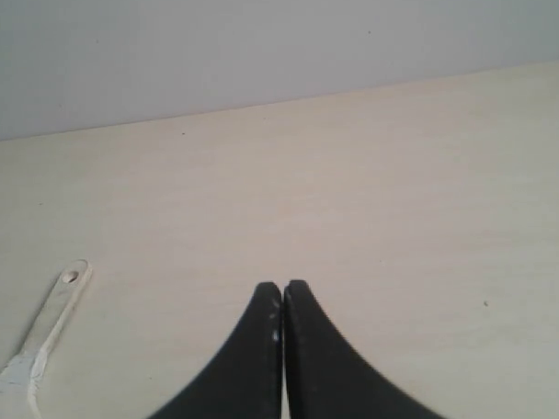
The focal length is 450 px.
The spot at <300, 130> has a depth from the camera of 0.576 m.
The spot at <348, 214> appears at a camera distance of 0.432 m.
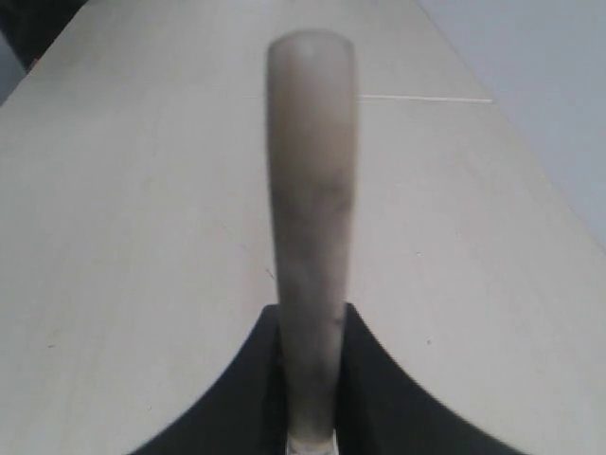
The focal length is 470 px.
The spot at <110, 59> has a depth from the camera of 0.732 m.
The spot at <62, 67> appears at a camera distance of 0.702 m.
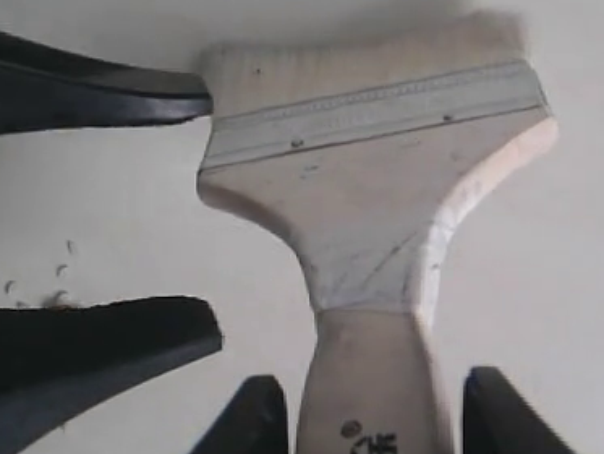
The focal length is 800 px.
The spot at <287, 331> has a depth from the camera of 0.269 m.
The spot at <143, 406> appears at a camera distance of 0.268 m.
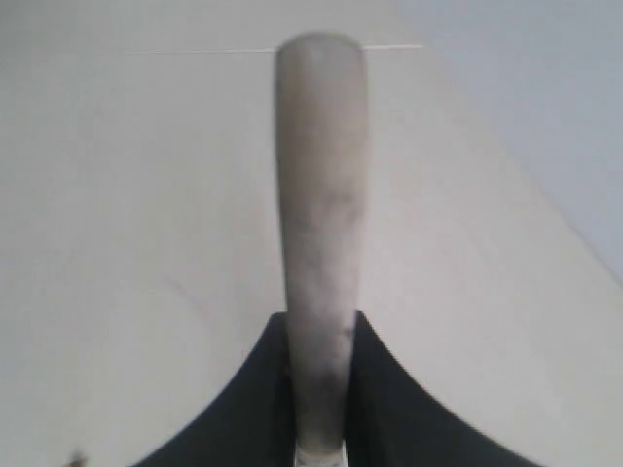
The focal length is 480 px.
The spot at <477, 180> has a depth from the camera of 0.481 m.
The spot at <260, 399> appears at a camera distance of 0.080 m.
